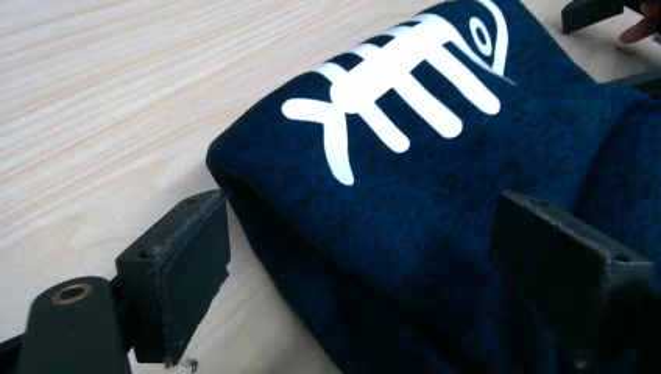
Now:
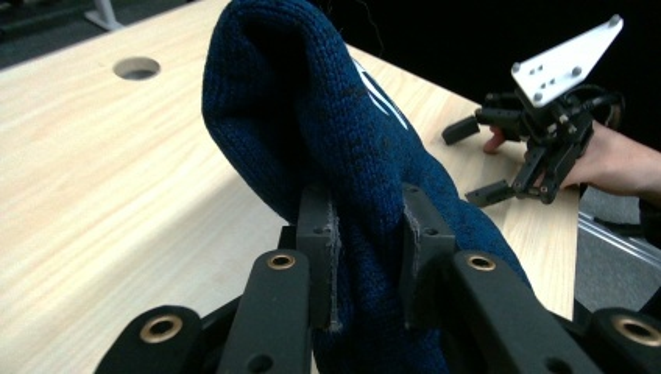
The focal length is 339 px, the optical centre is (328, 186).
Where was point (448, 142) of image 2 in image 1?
[566, 28]
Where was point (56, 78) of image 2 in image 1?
out of view
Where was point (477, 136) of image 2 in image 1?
[605, 31]
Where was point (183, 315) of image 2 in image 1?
on the gripper
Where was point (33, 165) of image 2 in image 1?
out of view
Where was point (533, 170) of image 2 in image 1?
out of view
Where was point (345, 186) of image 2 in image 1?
moved
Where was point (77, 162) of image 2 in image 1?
out of view
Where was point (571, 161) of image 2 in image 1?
out of view
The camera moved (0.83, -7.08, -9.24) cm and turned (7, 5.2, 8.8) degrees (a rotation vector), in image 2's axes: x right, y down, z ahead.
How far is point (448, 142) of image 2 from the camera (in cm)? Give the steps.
Match in image 1: (566, 28)
Lens distortion: small
With the camera's turn undone = (566, 28) rotated by (-7, -5.2, -8.8) degrees = (492, 54)
Parallax in y = 54 - 142 = -88 px
Pixels from centre = 54 - 186 = -132 px
Depth = (focal length * move down - pixels from centre * move ahead) / parallax = (339 * (-7.08) - (-132) * (-9.24)) / (-88) = (-2400.12 - 1219.68) / (-88) = -3619.8 / (-88) = 41.1 cm
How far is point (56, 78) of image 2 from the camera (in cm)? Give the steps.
Match in image 1: out of view, so can't triangulate
Estimated depth: about 36.2 cm
